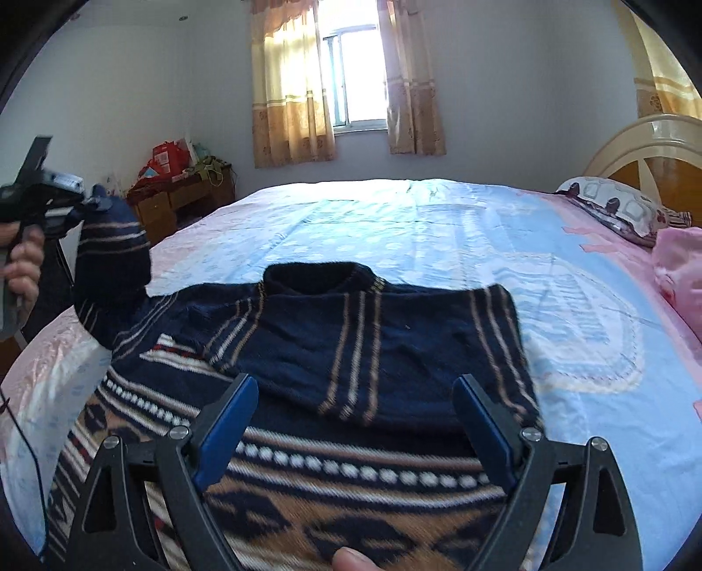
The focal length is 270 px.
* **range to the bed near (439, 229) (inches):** 21
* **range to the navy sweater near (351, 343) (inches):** 10
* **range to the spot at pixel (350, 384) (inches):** 8
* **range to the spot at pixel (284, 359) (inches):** 9
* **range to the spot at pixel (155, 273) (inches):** 19
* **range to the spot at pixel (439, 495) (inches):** 5
